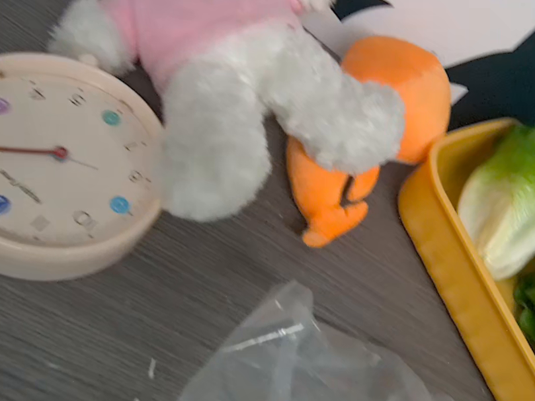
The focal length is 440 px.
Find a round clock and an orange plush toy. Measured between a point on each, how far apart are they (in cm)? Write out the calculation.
Round clock: at (36, 138), depth ≈ 24.4 cm
Orange plush toy: at (389, 61), depth ≈ 37.4 cm
Offset across the image ≈ 22.5 cm
Depth offset = 37.4 - 24.4 = 13.0 cm
Straight-line distance = √(offset across the image² + depth offset²) = √(22.5² + 13.0²) = 26.0 cm
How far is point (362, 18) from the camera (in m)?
0.481
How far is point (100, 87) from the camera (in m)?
0.278
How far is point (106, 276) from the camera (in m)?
0.264
